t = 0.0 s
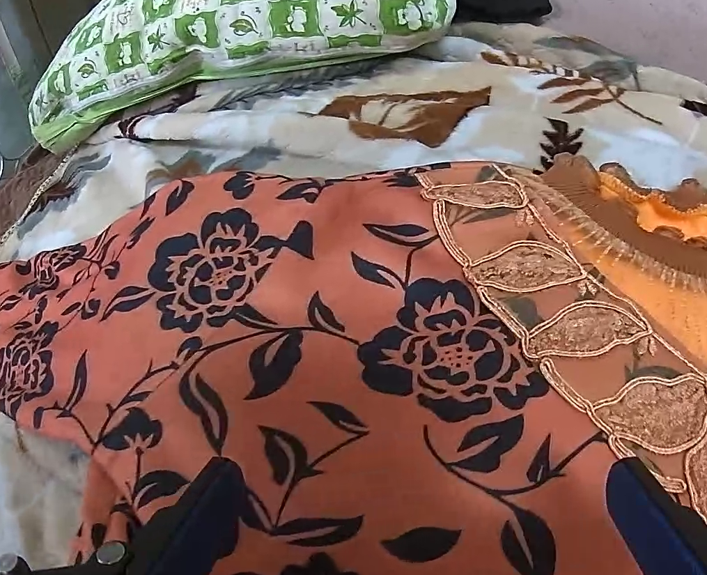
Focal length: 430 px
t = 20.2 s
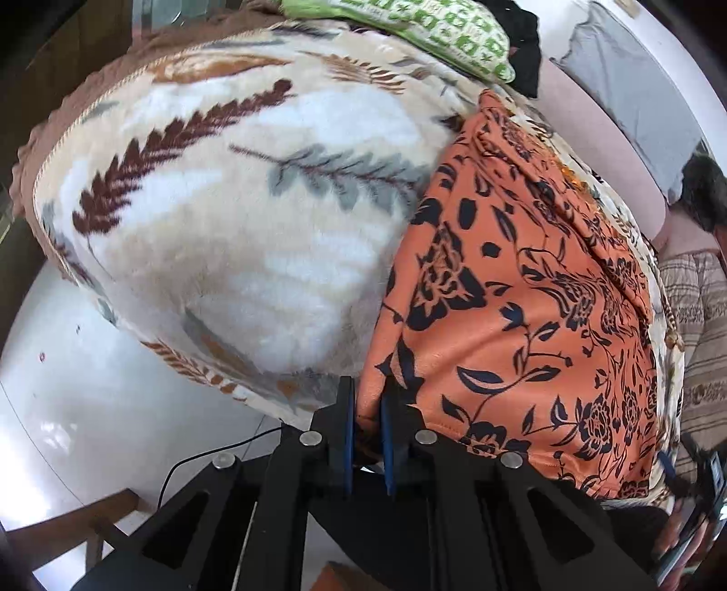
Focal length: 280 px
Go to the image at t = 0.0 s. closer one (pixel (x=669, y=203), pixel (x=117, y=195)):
Pixel (x=669, y=203).
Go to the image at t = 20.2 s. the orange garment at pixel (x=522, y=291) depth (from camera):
173 millimetres.
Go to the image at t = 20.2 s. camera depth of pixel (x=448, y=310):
151 millimetres.
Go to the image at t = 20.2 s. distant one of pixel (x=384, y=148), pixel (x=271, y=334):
Pixel (x=384, y=148).
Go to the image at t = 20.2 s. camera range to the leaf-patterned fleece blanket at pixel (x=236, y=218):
147 millimetres.
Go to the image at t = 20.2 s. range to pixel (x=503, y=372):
143 millimetres.
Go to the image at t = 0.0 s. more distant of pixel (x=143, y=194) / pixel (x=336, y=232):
Pixel (x=143, y=194).
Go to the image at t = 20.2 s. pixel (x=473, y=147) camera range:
227 millimetres.
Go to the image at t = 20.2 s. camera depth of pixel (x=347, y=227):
161 millimetres.
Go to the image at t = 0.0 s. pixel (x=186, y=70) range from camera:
381 millimetres.
